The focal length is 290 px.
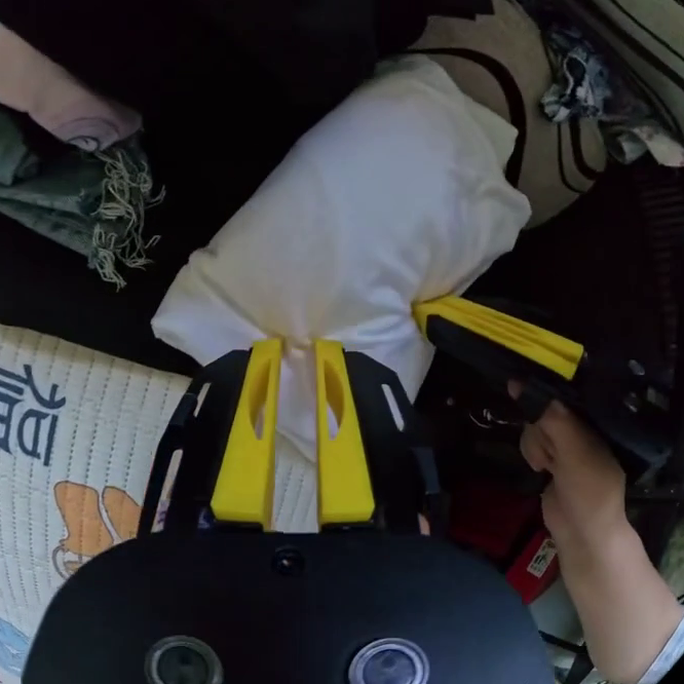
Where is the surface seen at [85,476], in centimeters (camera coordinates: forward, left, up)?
(13.9, 18.0, -10.0)

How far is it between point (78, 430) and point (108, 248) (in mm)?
134

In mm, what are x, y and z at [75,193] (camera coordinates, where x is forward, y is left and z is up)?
(122, 175, 102)

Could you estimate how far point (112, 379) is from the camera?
0.158 metres

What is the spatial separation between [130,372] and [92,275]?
3.05 inches

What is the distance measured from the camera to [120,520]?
15.1cm

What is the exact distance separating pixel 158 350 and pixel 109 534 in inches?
6.16

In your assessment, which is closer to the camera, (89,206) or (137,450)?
(89,206)

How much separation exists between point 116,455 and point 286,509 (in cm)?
15.6

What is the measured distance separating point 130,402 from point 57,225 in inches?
5.58

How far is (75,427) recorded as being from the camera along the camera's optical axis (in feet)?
0.454

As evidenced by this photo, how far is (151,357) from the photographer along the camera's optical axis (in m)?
0.178

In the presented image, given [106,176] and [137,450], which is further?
[137,450]

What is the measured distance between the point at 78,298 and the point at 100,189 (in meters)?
0.079

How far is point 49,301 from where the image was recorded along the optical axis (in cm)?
13.2

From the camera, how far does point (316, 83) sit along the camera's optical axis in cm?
18.2

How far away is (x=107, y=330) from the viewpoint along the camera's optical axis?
15.9 cm

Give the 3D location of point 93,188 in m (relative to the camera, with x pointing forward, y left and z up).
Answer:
(0.128, 0.163, 0.105)

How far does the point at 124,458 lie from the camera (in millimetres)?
159

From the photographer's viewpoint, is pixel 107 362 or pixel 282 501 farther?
pixel 282 501

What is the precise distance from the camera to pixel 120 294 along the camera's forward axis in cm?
16.5
